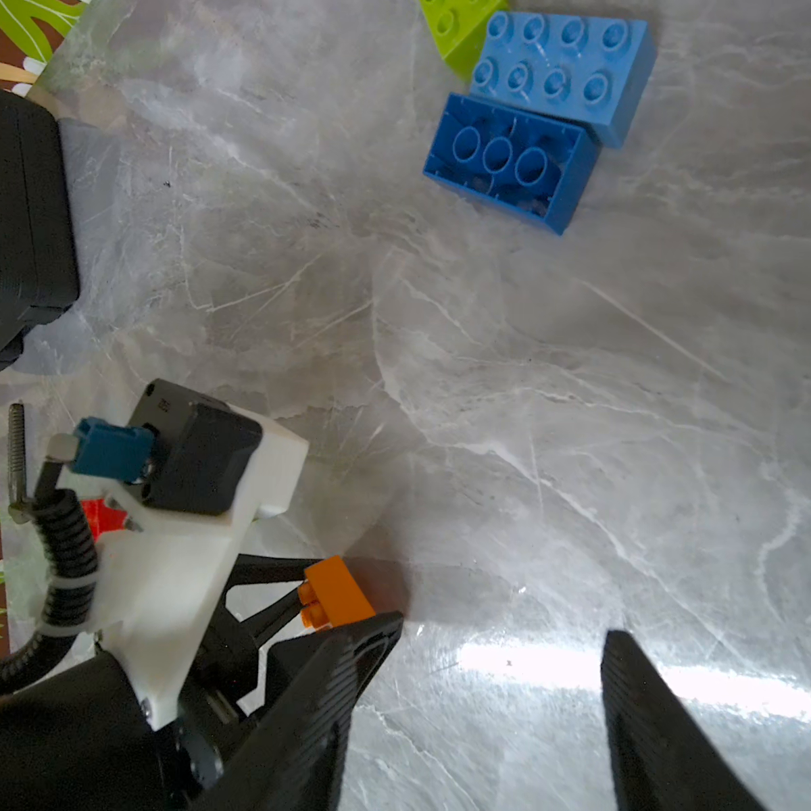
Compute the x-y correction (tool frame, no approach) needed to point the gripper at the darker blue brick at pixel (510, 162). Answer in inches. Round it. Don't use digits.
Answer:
one inch to the right and three inches up
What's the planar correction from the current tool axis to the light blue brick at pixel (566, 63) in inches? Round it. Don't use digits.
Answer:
one inch to the right and five inches up
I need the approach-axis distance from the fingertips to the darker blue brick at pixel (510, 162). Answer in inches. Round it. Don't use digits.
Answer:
five inches
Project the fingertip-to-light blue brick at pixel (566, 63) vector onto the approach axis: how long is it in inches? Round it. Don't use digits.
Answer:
five inches
